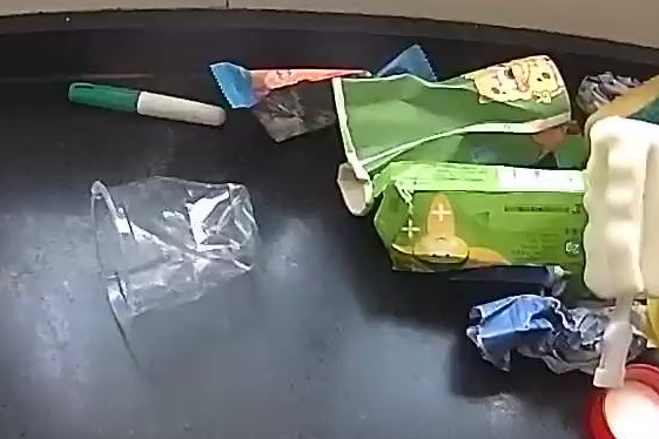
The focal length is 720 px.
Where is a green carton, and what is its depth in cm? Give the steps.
Pixel: (439, 213)
Endpoints: (477, 266), (480, 166)
Apparent size = sqrt((480 - 477)^2 + (266 - 166)^2) = 100 px
Actual size ≈ 4.8 cm
Distance from the camera = focal length * actual size / apparent size = 720 * 4.8 / 100 = 34.6 cm
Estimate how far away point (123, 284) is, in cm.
36.0
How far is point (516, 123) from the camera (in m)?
0.350
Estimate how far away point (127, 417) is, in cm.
32.5
